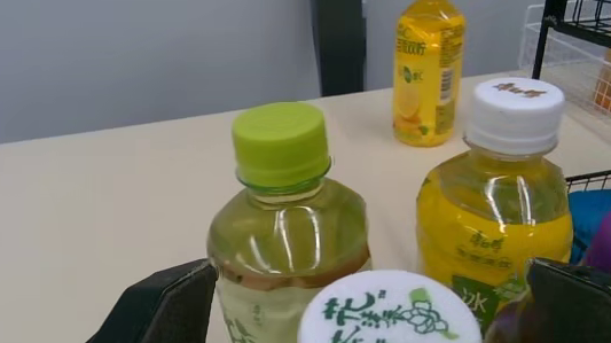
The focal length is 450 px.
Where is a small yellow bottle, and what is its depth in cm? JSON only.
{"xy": [429, 40], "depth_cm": 40.0}
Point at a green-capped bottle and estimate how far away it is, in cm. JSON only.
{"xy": [289, 235], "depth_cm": 14.6}
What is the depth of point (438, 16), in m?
0.397
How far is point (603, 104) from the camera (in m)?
0.490
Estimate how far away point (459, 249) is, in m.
0.160
